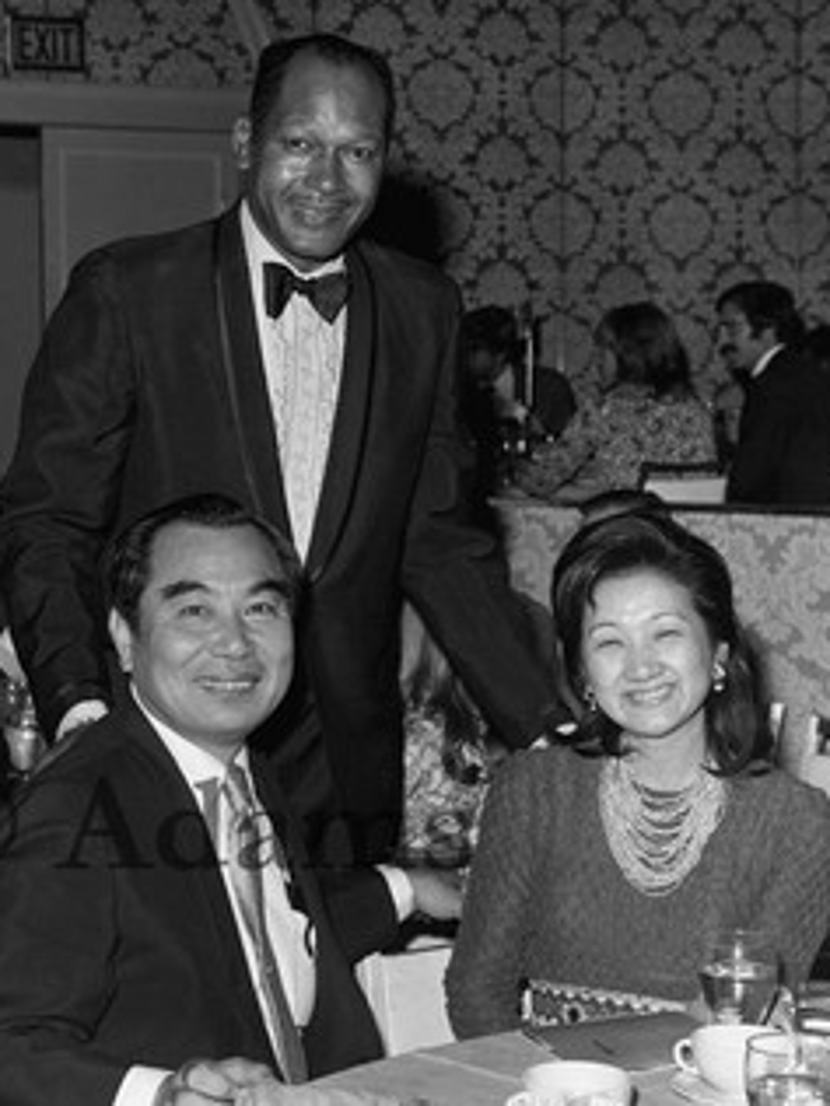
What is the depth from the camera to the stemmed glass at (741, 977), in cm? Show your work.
Edges: (740, 930), (740, 1023)
Actual span across the view ≈ 8.1 cm
Span in pixels = 1023 − 930 = 93 px
Focal length ≈ 2350 px
Depth = focal length × actual span ÷ span in pixels = 2350 × 8.1 ÷ 93 = 204.7 cm
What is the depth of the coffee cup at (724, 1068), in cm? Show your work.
Edges: (672, 1051), (746, 1071)
Actual span across the view ≈ 6.4 cm
Span in pixels = √((746 − 672)² + (1071 − 1051)²) = 77 px
Depth = focal length × actual span ÷ span in pixels = 2350 × 6.4 ÷ 77 = 195.3 cm
